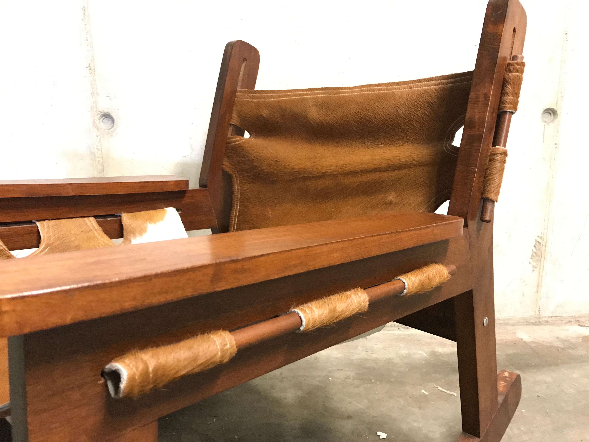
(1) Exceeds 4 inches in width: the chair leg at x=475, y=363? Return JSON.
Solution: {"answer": false}
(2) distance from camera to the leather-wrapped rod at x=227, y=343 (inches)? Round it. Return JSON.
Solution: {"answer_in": 24}
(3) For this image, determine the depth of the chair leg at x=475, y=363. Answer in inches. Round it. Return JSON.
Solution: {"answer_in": 40}
